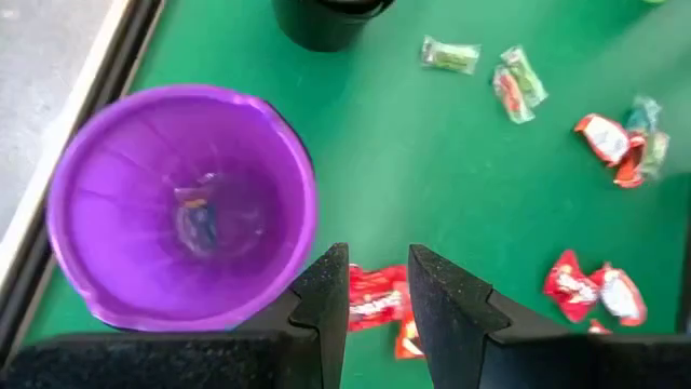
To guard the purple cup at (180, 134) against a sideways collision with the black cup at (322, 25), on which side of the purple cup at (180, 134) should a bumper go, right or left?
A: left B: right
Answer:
B
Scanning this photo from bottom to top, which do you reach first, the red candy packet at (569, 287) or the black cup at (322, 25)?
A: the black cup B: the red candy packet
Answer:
B
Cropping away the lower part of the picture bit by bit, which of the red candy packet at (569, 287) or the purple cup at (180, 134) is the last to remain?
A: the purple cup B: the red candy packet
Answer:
A
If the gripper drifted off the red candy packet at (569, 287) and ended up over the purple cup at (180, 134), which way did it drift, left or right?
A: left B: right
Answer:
A
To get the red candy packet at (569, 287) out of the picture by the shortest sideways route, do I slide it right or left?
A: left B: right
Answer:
B
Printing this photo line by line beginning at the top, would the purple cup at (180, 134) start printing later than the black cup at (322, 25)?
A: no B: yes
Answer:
B
